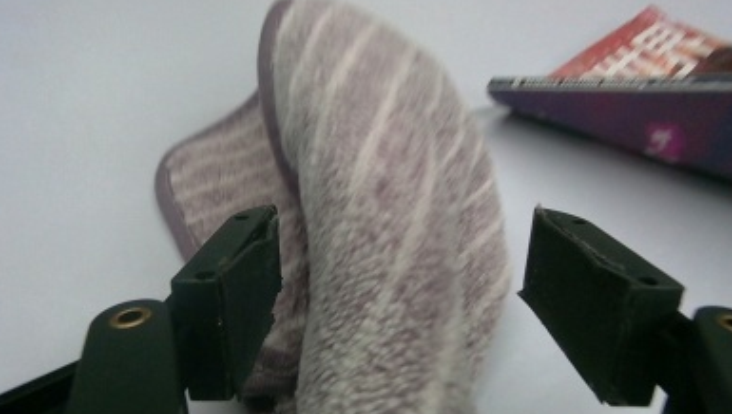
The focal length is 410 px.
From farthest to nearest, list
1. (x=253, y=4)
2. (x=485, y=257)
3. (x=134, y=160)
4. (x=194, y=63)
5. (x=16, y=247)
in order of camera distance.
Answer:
(x=253, y=4) → (x=194, y=63) → (x=134, y=160) → (x=16, y=247) → (x=485, y=257)

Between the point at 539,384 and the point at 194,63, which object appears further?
the point at 194,63

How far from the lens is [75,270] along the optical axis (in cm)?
15.2

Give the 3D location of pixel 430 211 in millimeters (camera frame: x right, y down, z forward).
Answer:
(15, 1, 93)

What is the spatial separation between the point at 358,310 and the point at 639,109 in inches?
6.78

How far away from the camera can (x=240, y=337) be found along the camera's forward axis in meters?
0.073

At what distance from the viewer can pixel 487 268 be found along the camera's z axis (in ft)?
0.436

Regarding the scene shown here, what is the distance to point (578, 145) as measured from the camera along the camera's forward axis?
8.62 inches

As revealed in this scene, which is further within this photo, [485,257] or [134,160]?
[134,160]

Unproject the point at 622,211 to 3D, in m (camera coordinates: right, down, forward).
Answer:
(0.118, 0.002, 0.190)

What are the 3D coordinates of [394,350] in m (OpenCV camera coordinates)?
(0.005, 0.026, 0.074)

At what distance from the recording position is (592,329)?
0.072 metres

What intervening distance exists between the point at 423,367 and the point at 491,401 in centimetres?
7.5

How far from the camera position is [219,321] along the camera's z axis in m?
0.067

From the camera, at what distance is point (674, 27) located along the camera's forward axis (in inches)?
11.24

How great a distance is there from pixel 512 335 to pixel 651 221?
0.317ft

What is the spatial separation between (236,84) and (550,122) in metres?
0.176

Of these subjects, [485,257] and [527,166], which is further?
[527,166]

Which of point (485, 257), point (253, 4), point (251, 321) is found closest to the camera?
point (251, 321)

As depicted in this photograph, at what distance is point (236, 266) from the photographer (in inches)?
2.87

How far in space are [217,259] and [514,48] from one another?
0.886 feet

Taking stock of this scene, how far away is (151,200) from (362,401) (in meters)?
0.144

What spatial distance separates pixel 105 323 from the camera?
0.062 metres
